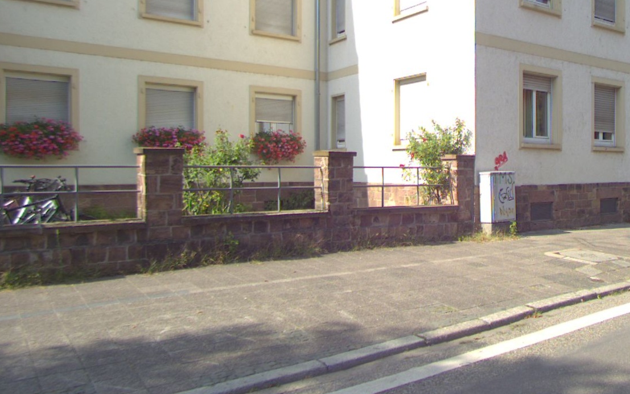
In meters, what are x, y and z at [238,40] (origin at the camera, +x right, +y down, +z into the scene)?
(-1.95, -3.91, 14.89)

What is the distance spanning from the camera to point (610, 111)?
13552mm

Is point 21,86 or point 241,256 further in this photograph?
point 21,86

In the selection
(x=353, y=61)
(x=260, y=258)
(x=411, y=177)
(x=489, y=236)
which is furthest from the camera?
(x=353, y=61)

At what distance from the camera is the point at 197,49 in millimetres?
14420

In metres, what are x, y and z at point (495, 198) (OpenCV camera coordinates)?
(3.60, 0.05, 10.87)

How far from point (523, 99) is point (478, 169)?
196 centimetres

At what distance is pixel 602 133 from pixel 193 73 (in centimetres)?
1039

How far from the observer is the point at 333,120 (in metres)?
16.1

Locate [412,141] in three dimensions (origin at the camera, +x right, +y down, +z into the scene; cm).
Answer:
(203, -110, 1156)

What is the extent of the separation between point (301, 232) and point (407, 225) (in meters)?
2.15

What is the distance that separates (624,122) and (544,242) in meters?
5.79

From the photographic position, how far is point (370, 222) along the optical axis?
32.4 feet

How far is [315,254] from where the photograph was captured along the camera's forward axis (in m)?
9.10

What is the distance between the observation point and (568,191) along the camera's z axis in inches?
494

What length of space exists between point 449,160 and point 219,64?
22.2 feet

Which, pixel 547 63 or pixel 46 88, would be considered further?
pixel 46 88

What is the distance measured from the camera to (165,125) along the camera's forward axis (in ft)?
46.9

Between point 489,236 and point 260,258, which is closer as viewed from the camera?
point 260,258

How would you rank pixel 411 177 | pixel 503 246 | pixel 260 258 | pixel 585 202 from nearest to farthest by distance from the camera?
1. pixel 260 258
2. pixel 503 246
3. pixel 411 177
4. pixel 585 202

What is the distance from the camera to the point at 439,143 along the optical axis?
1123 cm

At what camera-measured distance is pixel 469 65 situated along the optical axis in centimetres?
1110

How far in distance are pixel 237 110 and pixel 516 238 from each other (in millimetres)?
7883
